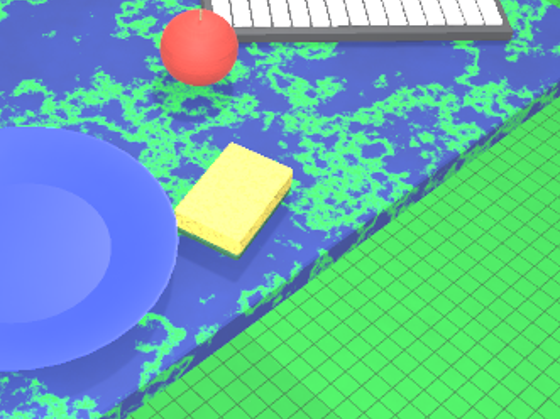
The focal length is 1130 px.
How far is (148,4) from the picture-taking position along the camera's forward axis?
3.651 feet

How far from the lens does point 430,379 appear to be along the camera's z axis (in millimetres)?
1803

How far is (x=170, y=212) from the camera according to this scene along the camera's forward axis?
903 millimetres

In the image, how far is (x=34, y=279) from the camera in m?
0.864

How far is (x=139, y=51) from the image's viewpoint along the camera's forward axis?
3.486ft

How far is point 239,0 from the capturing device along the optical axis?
43.43 inches

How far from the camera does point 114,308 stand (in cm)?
84.3

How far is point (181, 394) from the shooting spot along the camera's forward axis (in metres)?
1.737
